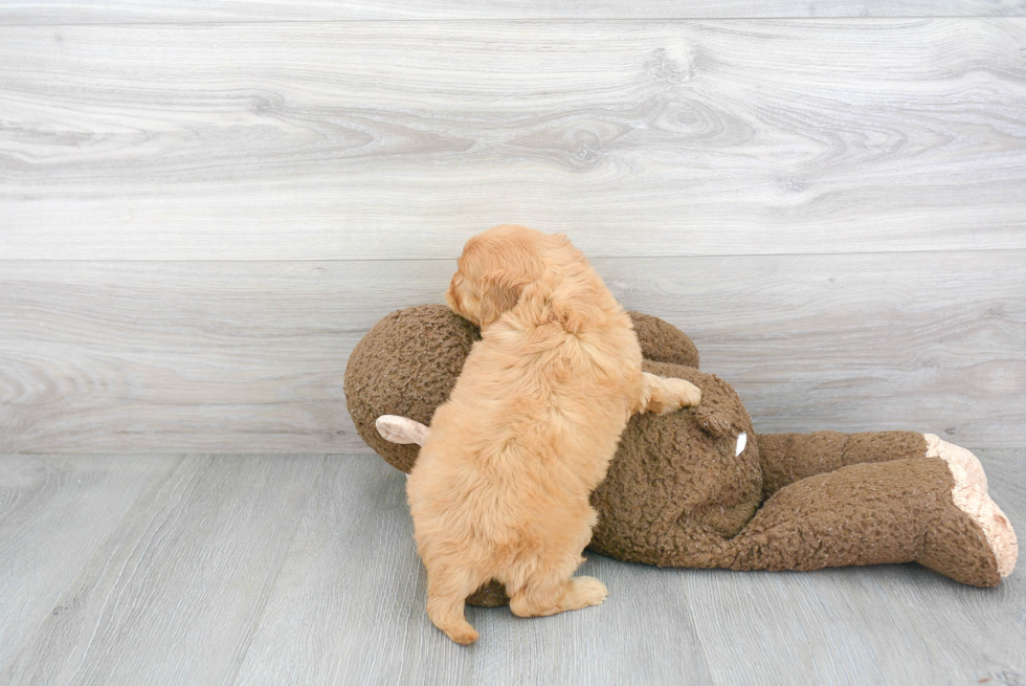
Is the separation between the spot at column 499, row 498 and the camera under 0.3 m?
no

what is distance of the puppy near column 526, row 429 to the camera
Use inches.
26.2 in, roughly.

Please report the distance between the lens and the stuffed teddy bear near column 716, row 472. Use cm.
That's 74.6 cm.

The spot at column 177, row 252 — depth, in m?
0.883 m or so.

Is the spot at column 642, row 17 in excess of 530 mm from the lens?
yes

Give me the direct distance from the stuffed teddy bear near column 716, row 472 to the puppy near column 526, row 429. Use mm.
174 mm or so.

